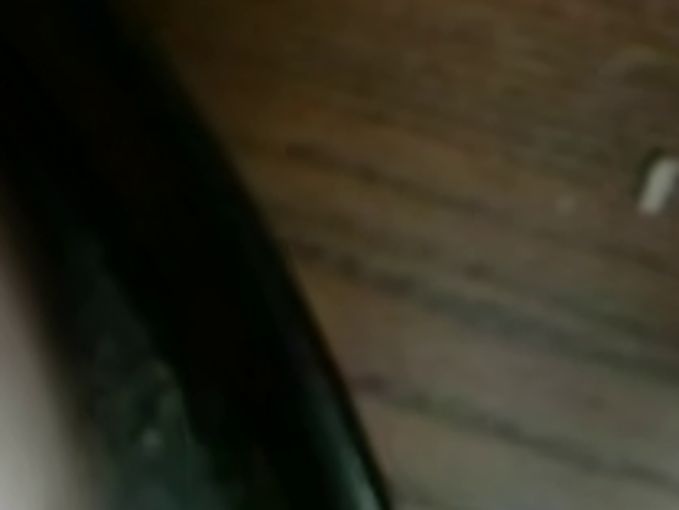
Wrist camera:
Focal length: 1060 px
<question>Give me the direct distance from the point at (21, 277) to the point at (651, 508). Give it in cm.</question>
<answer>Approx. 7.0 cm.</answer>
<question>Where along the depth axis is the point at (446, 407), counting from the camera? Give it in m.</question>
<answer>Approx. 0.116 m.</answer>
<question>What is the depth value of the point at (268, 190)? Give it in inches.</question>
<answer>Approx. 4.2 in.</answer>
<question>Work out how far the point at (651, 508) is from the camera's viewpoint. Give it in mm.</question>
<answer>Approx. 122 mm.</answer>
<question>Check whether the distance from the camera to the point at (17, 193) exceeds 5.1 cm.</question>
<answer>Yep.</answer>
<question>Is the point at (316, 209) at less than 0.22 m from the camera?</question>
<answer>Yep.</answer>
